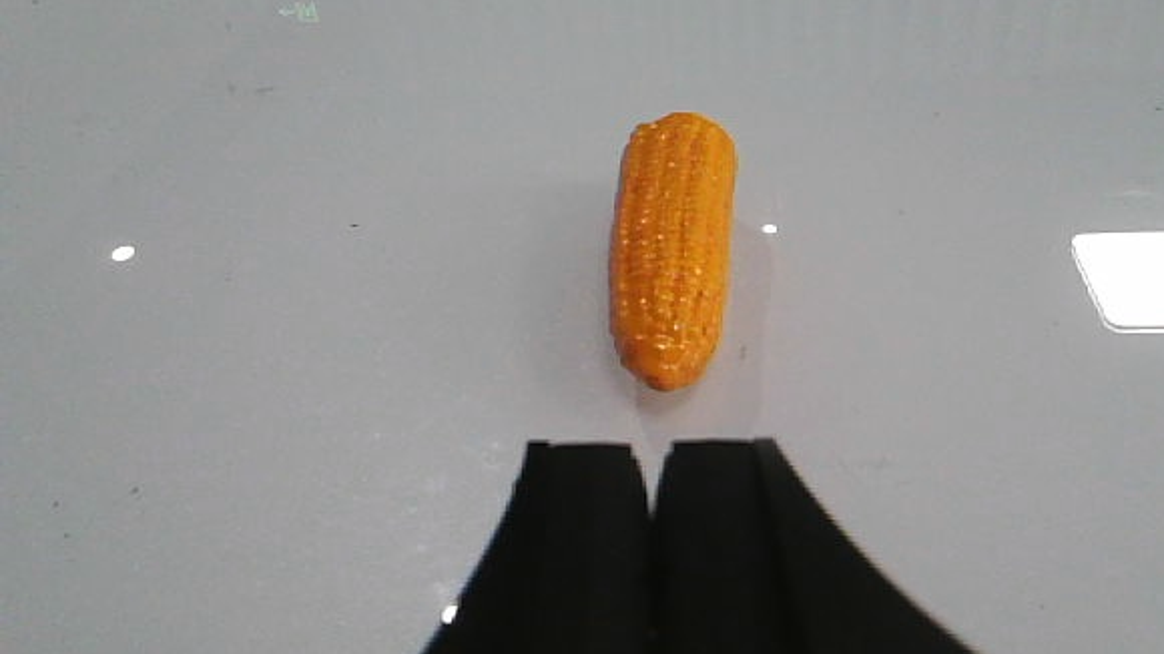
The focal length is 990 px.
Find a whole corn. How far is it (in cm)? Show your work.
Location: (673, 249)
Opposite edges: (611, 248), (731, 255)
Apparent span = √((731 - 611)² + (255 - 248)²) = 120 px
Actual span ≈ 4.2 cm
Depth = focal length · actual span / apparent span = 990 · 4.2 / 120 = 34.6 cm
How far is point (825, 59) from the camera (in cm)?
53.2
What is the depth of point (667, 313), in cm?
31.5
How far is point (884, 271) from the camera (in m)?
0.381
